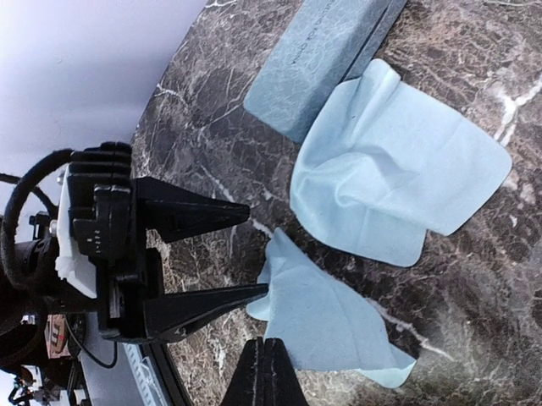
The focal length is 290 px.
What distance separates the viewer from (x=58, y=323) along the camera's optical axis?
0.50 meters

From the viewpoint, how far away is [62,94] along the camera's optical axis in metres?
0.42

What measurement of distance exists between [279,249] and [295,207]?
3.0 cm

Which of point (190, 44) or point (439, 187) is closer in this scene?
point (439, 187)

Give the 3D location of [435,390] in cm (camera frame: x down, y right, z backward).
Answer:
(10.2, 9.4, -11.6)

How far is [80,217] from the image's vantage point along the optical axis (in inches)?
3.44

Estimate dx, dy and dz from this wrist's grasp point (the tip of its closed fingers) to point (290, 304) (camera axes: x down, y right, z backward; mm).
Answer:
(-9, 11, -25)

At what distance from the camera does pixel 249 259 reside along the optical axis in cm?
23.2

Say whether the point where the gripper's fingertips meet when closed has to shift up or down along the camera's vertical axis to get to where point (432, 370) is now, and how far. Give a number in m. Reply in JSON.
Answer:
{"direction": "down", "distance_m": 0.039}

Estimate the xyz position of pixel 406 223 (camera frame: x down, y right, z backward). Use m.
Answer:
(0.011, 0.080, -0.149)

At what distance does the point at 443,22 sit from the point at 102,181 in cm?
21.8

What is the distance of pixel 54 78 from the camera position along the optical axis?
0.39m

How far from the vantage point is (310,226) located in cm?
18.4

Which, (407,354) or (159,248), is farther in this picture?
(159,248)

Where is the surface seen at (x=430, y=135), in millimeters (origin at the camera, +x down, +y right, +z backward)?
(-39, 97, -146)

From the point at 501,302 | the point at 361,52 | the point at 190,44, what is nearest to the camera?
the point at 501,302

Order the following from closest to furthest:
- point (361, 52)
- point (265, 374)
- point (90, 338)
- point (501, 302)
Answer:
point (265, 374) < point (501, 302) < point (361, 52) < point (90, 338)

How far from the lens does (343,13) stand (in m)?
0.16

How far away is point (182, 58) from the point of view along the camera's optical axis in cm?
41.2

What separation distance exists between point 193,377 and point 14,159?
555mm

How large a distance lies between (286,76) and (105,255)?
0.521 ft

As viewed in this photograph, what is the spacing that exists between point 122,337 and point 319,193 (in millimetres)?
148

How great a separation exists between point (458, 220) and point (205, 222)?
0.17m

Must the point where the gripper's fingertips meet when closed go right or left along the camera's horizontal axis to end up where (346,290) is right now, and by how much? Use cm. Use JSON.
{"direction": "right", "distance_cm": 4.2}

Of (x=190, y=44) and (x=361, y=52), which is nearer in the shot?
(x=361, y=52)

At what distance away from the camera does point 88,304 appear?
0.513 feet

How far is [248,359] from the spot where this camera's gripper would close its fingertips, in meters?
0.02
